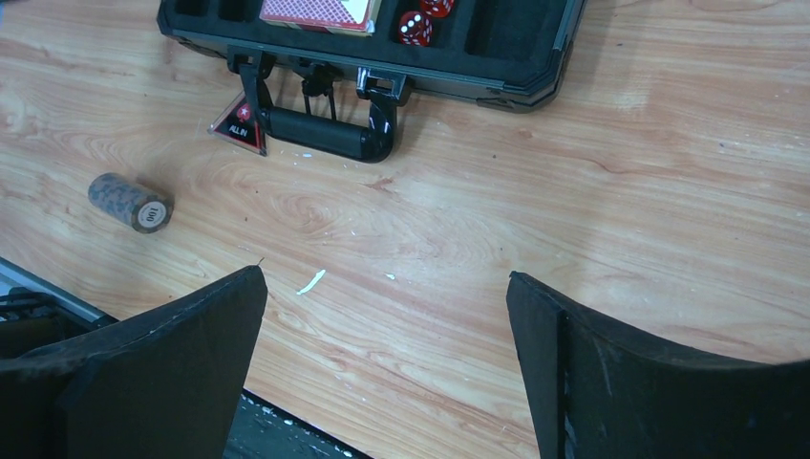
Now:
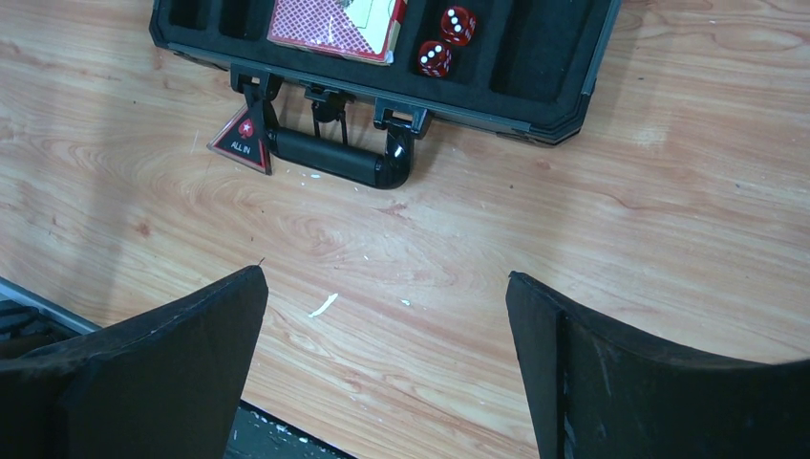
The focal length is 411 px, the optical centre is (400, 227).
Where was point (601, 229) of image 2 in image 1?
[584, 194]
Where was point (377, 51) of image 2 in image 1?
[359, 20]
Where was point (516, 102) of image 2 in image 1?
[490, 62]
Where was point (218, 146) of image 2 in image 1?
[217, 131]
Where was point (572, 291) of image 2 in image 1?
[556, 259]
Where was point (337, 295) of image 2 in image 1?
[325, 272]
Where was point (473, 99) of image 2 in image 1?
[449, 62]
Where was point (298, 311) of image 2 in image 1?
[287, 289]
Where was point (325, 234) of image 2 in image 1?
[314, 211]
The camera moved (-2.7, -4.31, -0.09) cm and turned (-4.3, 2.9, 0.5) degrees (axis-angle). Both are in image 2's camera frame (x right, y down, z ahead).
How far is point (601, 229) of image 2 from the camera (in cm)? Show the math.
In image 1: (584, 194)
Lens distortion: small
Corrected for the turn = (584, 194) rotated by (4.3, -2.9, -0.5) degrees = (561, 162)
Shift in y = 162 - 229 = -67 px
Pixels from centre = 162 - 227 = -65 px
Depth = (focal length * move down - pixels from centre * move ahead) / shift = (411 * (-4.31) - (-65) * (-0.09)) / (-67) = (-1771.41 - 5.85) / (-67) = -1777.26 / (-67) = 26.5 cm
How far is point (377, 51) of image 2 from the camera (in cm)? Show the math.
In image 1: (359, 20)
Lens distortion: small
Corrected for the turn = (359, 20) rotated by (4.3, -2.9, -0.5) degrees = (334, -21)
Shift in y = -21 - 51 = -72 px
Pixels from centre = -21 - 227 = -248 px
Depth = (focal length * move down - pixels from centre * move ahead) / shift = (411 * (-4.31) - (-248) * (-0.09)) / (-72) = (-1771.41 - 22.32) / (-72) = -1793.73 / (-72) = 24.9 cm
